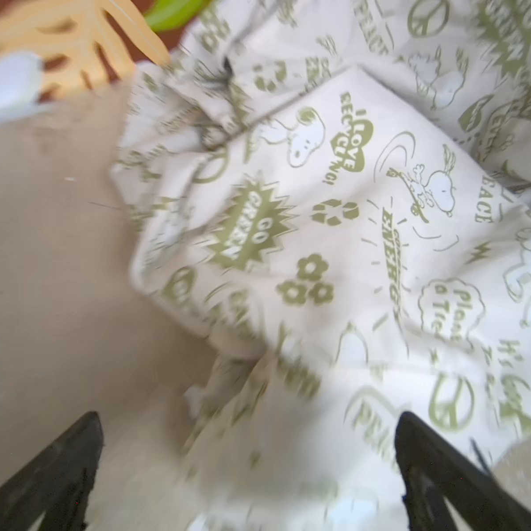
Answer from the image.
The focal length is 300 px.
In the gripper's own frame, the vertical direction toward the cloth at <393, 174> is up.
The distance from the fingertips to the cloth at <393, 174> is 7.2 inches.
